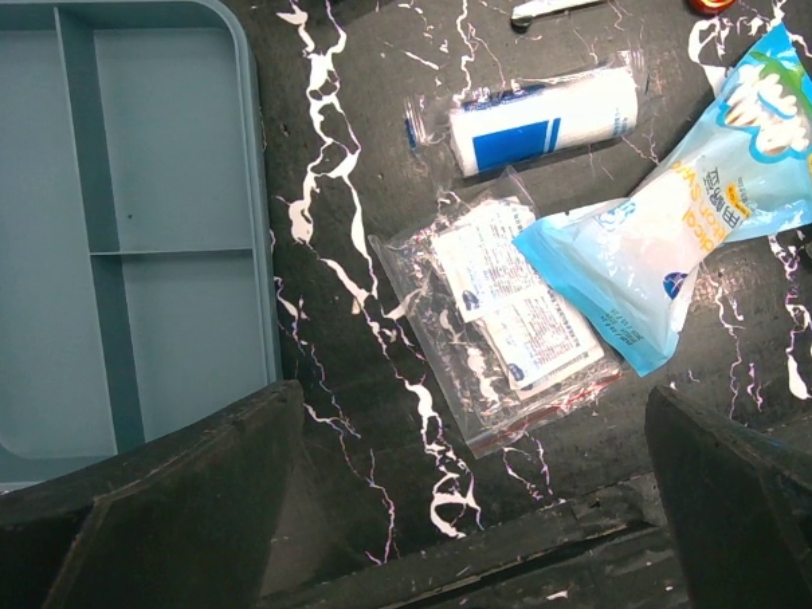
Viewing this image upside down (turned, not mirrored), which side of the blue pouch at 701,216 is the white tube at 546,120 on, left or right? right
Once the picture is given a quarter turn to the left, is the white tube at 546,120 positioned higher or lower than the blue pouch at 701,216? lower
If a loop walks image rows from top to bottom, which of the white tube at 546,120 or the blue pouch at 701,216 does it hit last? the blue pouch
